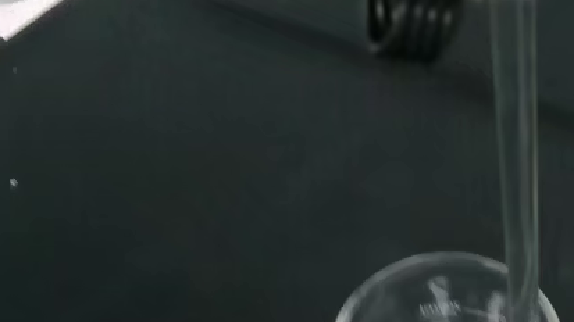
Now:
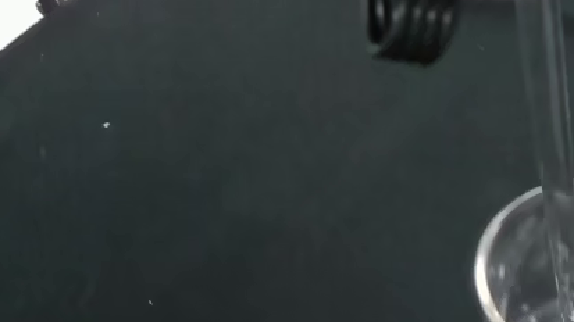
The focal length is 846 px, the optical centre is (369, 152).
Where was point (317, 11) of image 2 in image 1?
[232, 69]
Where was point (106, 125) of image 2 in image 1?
[13, 182]
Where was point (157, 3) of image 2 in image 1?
[74, 58]
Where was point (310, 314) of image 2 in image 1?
out of view
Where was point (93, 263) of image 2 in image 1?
out of view
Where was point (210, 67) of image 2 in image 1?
[122, 124]
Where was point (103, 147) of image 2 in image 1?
[9, 205]
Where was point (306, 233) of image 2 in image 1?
[204, 295]
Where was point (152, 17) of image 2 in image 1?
[68, 72]
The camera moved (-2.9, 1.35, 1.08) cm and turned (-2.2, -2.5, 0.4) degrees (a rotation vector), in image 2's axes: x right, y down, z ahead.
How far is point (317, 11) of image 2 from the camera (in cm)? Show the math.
Match in image 1: (232, 69)
Lens distortion: small
Corrected for the turn = (232, 69) rotated by (2.2, 2.5, -0.4) degrees = (268, 37)
Shift in x = 268 - 317 = -49 px
Pixels from centre = 268 - 369 = -101 px
Depth = (focal length × move right - pixels from centre × move ahead) / shift = (846 × (-2.9) - (-101) × 1.08) / (-49) = (-2453.4 - (-109.08)) / (-49) = -2344.32 / (-49) = 47.8 cm
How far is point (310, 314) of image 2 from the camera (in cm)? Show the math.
Match in image 1: out of view, so can't triangulate
Depth ≈ 35.3 cm
